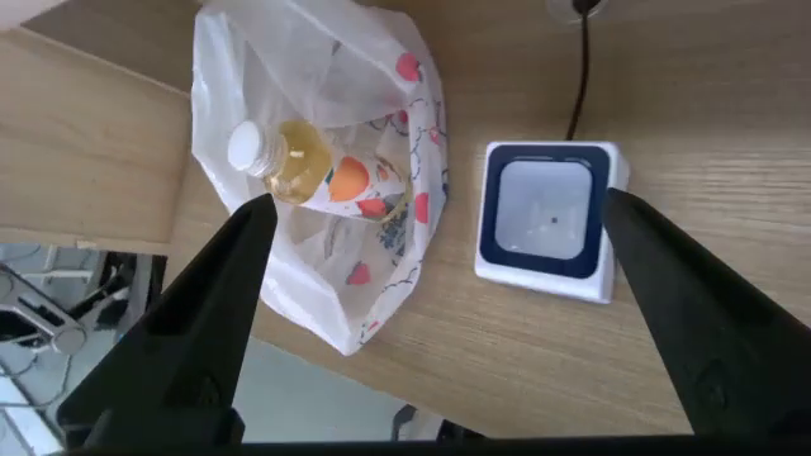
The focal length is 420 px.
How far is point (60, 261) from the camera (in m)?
2.20
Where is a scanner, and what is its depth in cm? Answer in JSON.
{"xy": [550, 222], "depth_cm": 28.7}
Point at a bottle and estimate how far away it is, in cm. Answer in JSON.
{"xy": [298, 160], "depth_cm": 32.0}
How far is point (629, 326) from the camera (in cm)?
30.5
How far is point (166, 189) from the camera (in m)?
0.68
